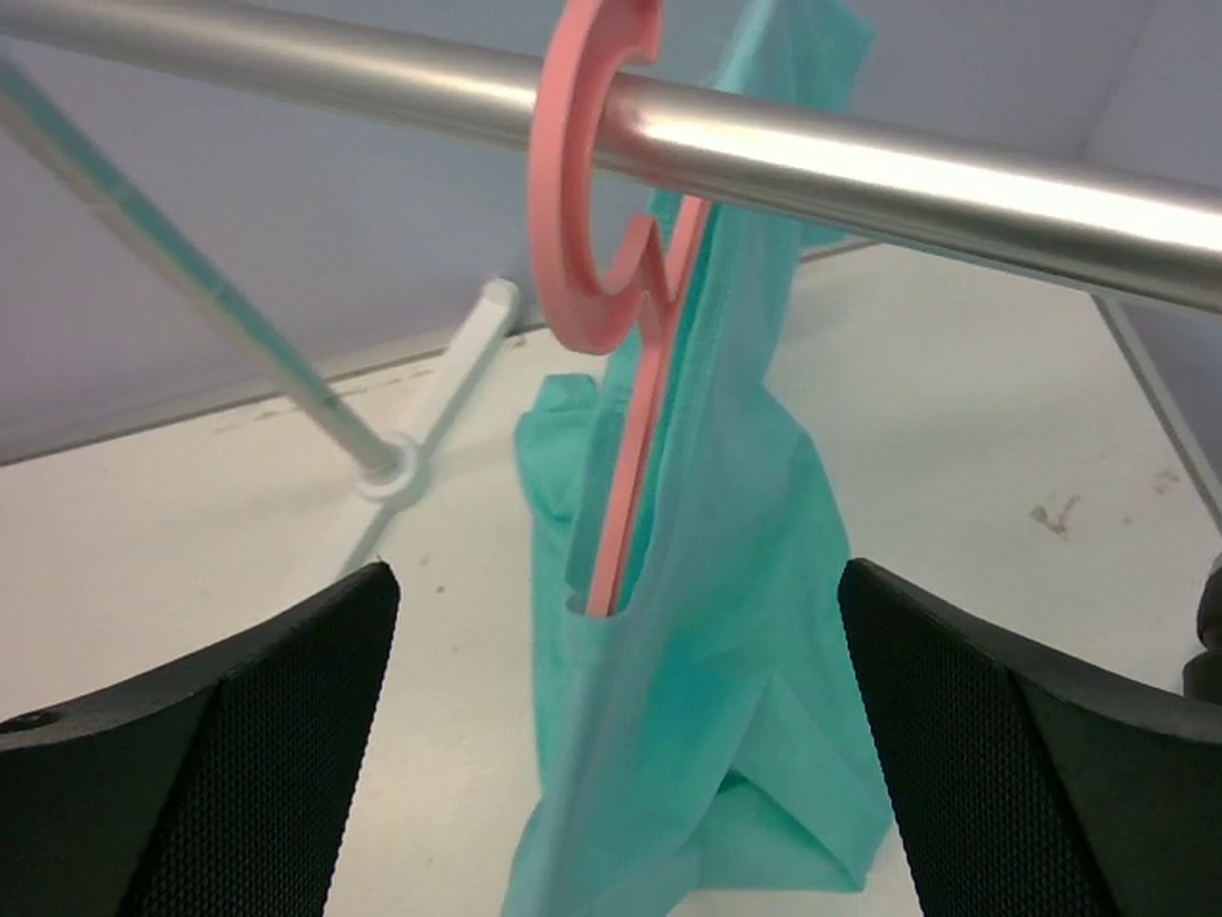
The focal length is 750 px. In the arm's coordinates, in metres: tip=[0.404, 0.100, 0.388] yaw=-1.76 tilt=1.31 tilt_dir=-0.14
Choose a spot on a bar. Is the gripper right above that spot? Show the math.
Bar: at (31, 119)
Spot straight below the gripper: (714, 716)
Error right in the image ~ -0.219 m
Error up in the image ~ 0.180 m
Image right, in the arm's axes = (cos(yaw), sin(yaw)) = (cos(-1.76), sin(-1.76)) = (-0.188, -0.982)
Image up, in the arm's axes = (-sin(yaw), cos(yaw)) = (0.982, -0.188)
Move = error right * image right + error up * image up = -0.219 * (-0.188, -0.982) + 0.180 * (0.982, -0.188) = (0.218, 0.181) m
New position = tip + move = (0.404, 0.100) + (0.218, 0.181) = (0.622, 0.281) m
Distance to move = sqrt(0.218**2 + 0.181**2) = 0.283 m
Lined up (within 0.02 m)? 0.283 >= 0.02, so no
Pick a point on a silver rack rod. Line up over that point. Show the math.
Silver rack rod: at (1072, 224)
Spot straight below the gripper: (714, 716)
Error right in the image ~ 0.080 m
Error up in the image ~ 0.040 m
Image right, in the arm's axes = (cos(yaw), sin(yaw)) = (cos(-1.76), sin(-1.76)) = (-0.188, -0.982)
Image up, in the arm's axes = (-sin(yaw), cos(yaw)) = (0.982, -0.188)
Move = error right * image right + error up * image up = 0.080 * (-0.188, -0.982) + 0.040 * (0.982, -0.188) = (0.024, -0.086) m
New position = tip + move = (0.404, 0.100) + (0.024, -0.086) = (0.428, 0.014) m
Distance to move = sqrt(0.024**2 + (-0.086)**2) = 0.089 m
Lined up to begin with (within 0.02 m)? 0.089 >= 0.02, so no
